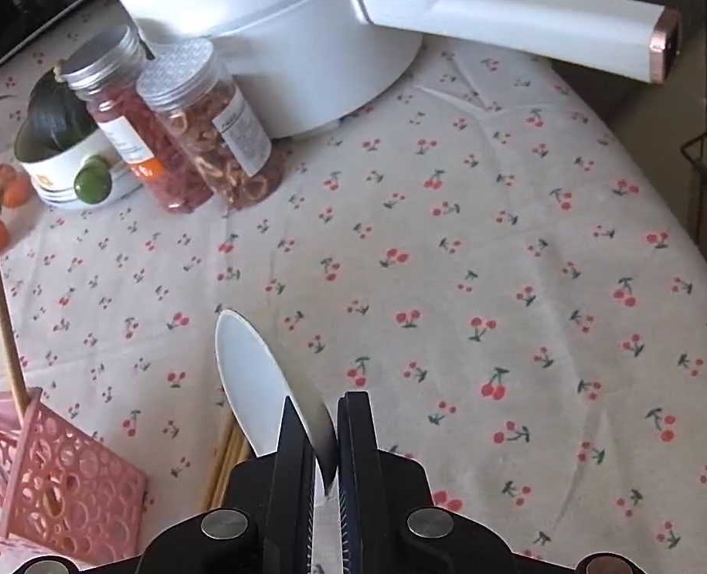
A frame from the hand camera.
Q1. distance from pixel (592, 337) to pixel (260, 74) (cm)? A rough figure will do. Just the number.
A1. 28

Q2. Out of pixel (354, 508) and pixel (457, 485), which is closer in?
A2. pixel (354, 508)

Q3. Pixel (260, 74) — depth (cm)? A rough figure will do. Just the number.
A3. 38

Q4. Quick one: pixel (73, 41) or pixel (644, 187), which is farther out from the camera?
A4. pixel (73, 41)

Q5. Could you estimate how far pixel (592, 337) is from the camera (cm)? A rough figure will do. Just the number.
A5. 28

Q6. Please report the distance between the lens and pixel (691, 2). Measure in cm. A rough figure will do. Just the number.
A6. 74

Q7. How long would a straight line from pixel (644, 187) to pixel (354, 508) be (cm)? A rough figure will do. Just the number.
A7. 31

